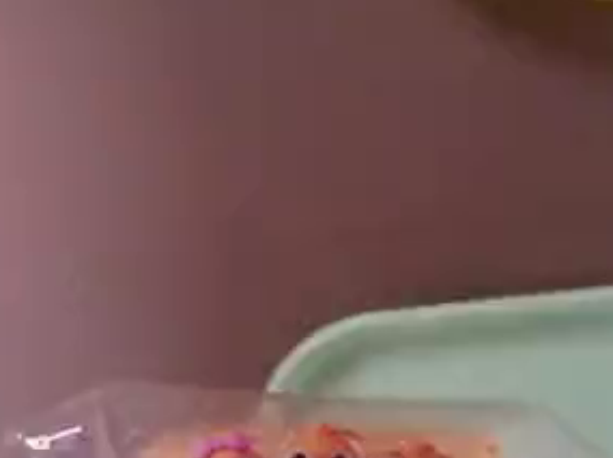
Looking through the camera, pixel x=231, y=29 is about 0.216 metres away.
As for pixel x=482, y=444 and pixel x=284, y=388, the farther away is pixel x=284, y=388.
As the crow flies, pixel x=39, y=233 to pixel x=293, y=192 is 0.068 metres.
